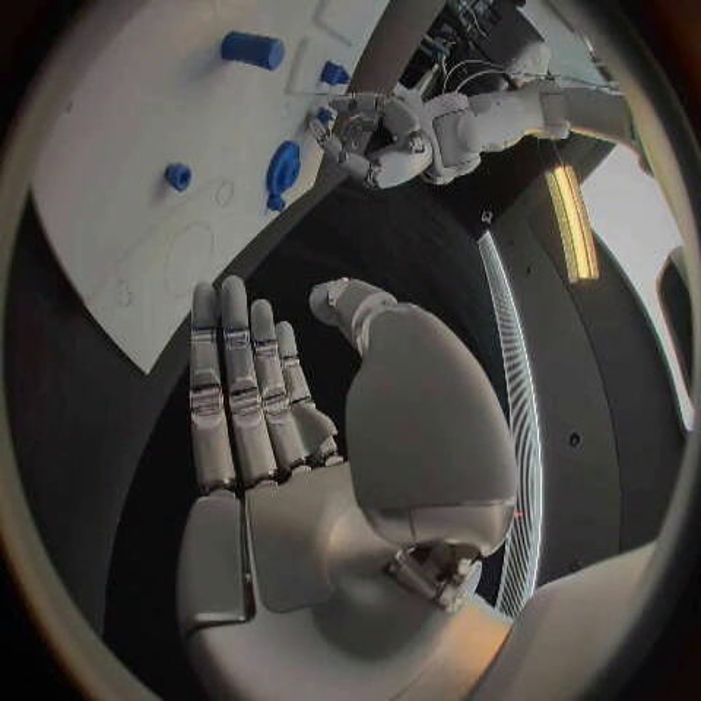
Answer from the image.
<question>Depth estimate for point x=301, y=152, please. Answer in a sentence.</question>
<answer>It's roughly 23.4 centimetres from the lens.</answer>
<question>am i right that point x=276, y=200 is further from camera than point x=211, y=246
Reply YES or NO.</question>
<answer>YES</answer>
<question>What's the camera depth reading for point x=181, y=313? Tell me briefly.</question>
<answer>16.7 centimetres from the camera.</answer>
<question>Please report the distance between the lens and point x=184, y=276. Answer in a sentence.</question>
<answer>It's about 14.7 centimetres away.</answer>
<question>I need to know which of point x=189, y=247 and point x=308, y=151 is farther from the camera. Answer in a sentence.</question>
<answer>It would be point x=308, y=151.</answer>
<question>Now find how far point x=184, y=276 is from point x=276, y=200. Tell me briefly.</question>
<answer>approx 14.6 centimetres</answer>
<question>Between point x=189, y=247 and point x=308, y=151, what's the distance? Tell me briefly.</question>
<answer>~22.9 centimetres</answer>
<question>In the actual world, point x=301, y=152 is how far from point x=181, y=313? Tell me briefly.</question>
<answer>Somewhere around 24.2 centimetres.</answer>
